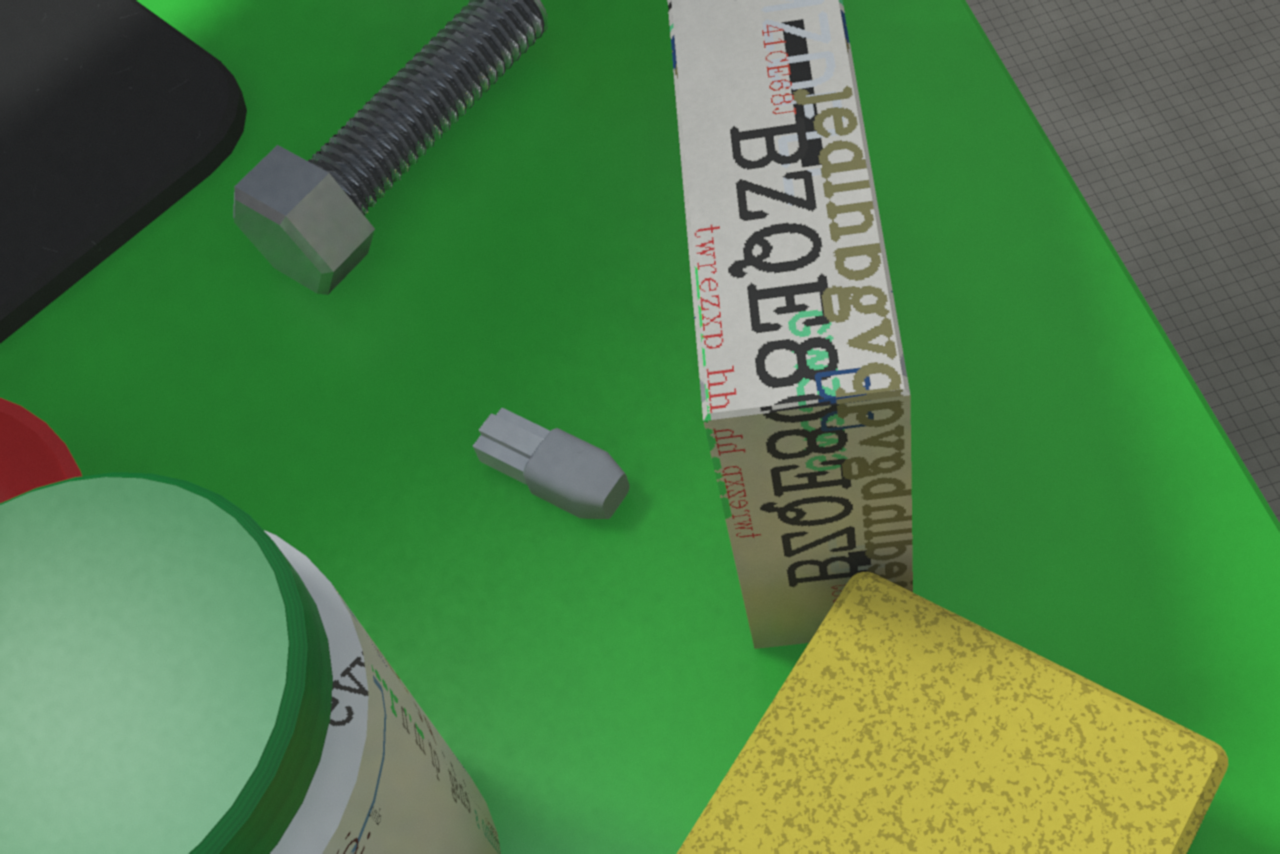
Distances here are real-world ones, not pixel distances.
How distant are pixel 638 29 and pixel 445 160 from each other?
0.07 m

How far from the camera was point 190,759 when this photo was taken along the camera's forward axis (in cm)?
20.6

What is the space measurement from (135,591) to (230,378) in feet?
0.56

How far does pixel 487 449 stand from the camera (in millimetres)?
350

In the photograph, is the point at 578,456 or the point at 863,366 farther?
the point at 578,456

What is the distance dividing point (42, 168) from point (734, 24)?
21.8 centimetres

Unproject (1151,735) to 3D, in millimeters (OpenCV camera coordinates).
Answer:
(87, 53, 267)

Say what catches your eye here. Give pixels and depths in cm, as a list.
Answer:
- box (791, 307): 25.7 cm

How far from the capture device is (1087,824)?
0.26 metres

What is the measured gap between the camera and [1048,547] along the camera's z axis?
32.7cm

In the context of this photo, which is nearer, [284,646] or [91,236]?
[284,646]

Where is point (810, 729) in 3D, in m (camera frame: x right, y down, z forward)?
(0.030, 0.054, 0.276)

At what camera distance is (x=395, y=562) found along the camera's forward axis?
34.9cm

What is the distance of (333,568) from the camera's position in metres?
0.35

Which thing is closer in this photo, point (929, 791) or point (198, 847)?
point (198, 847)

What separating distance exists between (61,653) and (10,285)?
0.687 feet

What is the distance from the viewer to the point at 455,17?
409 mm

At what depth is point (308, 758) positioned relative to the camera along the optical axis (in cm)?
21.3
